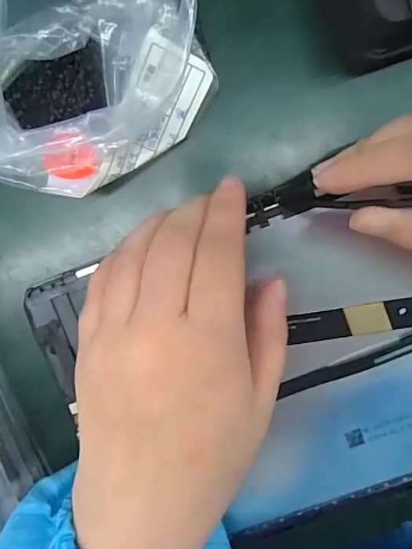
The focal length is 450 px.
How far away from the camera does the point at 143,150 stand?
0.205 m

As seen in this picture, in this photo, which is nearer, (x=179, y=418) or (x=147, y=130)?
(x=179, y=418)

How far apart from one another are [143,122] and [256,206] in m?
0.064

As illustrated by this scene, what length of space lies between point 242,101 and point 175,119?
0.132 feet

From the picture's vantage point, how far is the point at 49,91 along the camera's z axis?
213 millimetres

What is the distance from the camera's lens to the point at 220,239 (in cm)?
16.9

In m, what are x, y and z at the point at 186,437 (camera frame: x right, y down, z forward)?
(-0.007, 0.055, 0.155)

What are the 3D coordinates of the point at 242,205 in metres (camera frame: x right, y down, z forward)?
(0.014, -0.028, 0.180)

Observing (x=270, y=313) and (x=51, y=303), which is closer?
(x=270, y=313)

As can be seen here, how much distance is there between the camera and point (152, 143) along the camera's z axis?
206 mm

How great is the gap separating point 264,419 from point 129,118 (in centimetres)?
13.8

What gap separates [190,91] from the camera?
0.203 m

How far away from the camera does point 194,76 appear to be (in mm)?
201

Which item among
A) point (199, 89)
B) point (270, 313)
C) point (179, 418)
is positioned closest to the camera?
point (179, 418)

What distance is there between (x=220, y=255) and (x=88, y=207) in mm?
95

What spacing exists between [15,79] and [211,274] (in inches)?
5.72

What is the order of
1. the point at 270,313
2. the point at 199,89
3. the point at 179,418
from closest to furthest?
the point at 179,418
the point at 270,313
the point at 199,89

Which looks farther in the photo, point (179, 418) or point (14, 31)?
point (14, 31)

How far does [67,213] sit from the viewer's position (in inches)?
8.93

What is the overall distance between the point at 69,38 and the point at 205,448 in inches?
7.11

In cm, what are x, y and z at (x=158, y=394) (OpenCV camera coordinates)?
(-1.7, 4.1, 15.6)

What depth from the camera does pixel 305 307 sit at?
208 millimetres

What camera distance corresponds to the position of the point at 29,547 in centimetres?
17.9
